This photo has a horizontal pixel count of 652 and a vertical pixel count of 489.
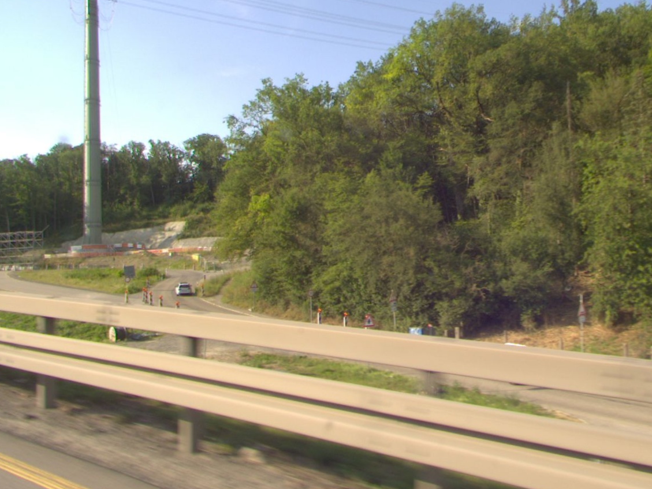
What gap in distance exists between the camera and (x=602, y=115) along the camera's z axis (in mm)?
39254

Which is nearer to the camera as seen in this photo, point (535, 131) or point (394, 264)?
point (394, 264)

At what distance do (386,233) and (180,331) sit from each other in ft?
61.8

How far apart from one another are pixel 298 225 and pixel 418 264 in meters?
13.2

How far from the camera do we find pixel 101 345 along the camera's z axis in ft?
108

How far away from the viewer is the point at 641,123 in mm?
34547

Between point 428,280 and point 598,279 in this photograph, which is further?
point 428,280

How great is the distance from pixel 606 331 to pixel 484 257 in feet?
41.4

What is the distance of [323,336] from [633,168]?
2425 centimetres

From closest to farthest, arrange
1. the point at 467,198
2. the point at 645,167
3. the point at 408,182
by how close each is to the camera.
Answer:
the point at 645,167, the point at 408,182, the point at 467,198

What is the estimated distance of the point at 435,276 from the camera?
38.5 m

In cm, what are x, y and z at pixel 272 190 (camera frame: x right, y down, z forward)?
(-589, -590, 6608)

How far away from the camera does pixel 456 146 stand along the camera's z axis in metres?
56.7

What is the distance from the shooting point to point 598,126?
131 ft

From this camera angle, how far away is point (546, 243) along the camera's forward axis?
3510cm

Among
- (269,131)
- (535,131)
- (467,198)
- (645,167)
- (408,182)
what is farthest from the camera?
(269,131)

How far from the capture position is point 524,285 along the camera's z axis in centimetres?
3587

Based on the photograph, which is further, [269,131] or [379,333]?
[269,131]

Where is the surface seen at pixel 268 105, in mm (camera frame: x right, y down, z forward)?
(-6407, -15369, 66380)

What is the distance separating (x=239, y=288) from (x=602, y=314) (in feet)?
136

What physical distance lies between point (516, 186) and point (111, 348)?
3321cm

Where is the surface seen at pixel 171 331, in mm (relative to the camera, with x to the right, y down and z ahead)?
(-11632, 6398, 46256)

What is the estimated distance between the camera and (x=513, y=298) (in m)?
36.6
